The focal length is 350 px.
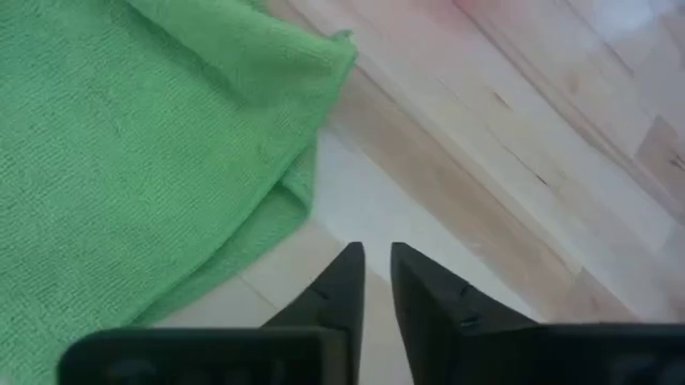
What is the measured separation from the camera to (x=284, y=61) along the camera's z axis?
165mm

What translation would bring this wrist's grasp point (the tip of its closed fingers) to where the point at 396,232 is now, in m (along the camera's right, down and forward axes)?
(0.018, 0.002, 0.075)

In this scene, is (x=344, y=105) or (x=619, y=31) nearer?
(x=344, y=105)

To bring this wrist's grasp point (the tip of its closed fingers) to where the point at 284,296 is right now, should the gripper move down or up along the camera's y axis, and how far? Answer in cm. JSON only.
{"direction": "down", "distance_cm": 3.0}

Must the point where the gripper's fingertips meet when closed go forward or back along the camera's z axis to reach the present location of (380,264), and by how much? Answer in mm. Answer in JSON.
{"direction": "forward", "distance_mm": 71}

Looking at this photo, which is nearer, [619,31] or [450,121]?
[450,121]

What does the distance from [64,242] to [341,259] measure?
0.132 m

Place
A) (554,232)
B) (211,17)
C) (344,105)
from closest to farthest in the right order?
(211,17), (344,105), (554,232)

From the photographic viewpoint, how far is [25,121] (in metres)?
0.149

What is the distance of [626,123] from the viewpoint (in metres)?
0.235

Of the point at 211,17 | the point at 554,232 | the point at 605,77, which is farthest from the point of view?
the point at 605,77

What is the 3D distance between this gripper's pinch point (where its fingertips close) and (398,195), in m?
0.082

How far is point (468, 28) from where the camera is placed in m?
0.212

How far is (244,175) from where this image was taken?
0.169m

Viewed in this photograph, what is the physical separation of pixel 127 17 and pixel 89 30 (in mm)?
18

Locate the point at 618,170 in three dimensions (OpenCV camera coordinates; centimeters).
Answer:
(18.2, -1.6, 22.8)

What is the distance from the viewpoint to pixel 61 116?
15.2 cm

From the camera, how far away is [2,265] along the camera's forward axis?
0.461 feet

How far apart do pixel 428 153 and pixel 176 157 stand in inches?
5.14

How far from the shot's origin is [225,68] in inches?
6.70

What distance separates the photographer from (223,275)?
0.161 metres

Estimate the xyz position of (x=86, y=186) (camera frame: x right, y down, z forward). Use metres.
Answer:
(-0.113, -0.004, 0.151)

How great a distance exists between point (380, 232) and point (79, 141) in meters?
0.146

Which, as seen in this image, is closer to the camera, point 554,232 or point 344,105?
point 344,105

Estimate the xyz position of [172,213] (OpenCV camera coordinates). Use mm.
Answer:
(-78, 9, 159)

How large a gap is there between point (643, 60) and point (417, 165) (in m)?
0.200

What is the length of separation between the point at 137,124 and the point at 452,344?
0.161 meters
